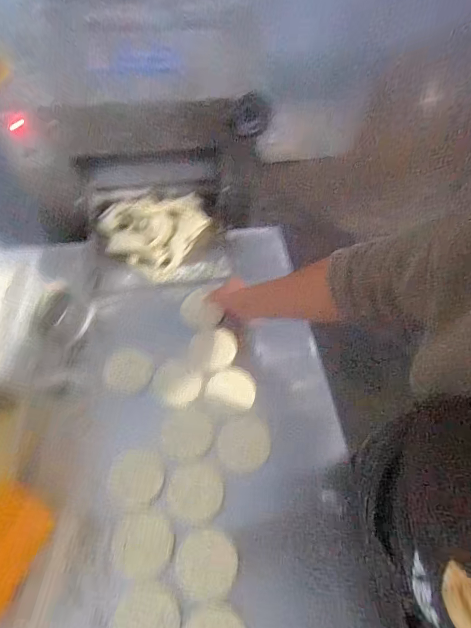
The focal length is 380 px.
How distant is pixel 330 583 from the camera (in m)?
0.61

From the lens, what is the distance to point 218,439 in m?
0.72

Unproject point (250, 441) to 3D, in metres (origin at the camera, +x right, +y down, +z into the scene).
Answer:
(0.029, 0.242, 0.721)

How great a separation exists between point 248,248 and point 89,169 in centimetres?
49.5

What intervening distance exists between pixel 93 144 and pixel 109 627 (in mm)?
970

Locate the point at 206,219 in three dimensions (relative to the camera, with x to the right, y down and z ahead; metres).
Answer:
(-0.077, -0.255, 1.021)

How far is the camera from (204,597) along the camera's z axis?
585mm

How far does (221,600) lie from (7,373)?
52.6 centimetres

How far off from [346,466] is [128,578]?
0.40m

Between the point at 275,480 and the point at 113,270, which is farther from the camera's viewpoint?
the point at 113,270

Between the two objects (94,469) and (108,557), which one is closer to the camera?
(108,557)

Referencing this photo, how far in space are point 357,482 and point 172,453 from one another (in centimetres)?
33.8

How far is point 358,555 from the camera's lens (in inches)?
24.33

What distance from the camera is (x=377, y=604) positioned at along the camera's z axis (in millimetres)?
576

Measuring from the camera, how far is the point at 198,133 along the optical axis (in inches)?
35.86

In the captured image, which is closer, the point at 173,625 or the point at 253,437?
the point at 173,625

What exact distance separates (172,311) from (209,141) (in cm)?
43.5

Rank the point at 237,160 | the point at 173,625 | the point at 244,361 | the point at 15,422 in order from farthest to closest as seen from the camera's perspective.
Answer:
the point at 237,160
the point at 244,361
the point at 15,422
the point at 173,625

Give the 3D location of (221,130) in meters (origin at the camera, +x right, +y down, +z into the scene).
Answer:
(-0.032, -0.432, 0.891)

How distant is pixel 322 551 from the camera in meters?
0.63

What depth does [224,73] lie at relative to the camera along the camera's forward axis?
73.6cm

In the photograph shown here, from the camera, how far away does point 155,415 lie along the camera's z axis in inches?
28.98

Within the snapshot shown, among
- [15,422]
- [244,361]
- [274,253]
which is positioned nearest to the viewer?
[15,422]
